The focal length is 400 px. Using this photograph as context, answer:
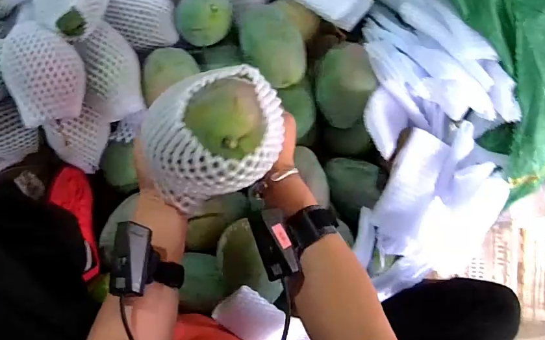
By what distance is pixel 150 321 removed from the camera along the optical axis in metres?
0.36

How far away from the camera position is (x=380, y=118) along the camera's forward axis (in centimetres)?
67.1

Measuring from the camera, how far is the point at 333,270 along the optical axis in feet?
1.22

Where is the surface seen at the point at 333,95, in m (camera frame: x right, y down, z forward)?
(0.113, -0.134, 0.712)

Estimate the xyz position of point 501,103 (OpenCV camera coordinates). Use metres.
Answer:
(0.417, -0.122, 0.623)

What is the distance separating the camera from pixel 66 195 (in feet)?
2.03

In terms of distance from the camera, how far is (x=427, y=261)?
0.74 meters

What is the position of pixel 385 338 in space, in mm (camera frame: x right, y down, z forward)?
(113, 152, 340)

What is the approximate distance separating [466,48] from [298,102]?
33.0cm

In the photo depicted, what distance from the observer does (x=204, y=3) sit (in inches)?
24.18

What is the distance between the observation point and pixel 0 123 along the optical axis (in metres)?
0.54

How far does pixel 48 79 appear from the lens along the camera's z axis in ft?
1.65

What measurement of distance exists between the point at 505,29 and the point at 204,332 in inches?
29.15

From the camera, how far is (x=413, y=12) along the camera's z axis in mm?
643
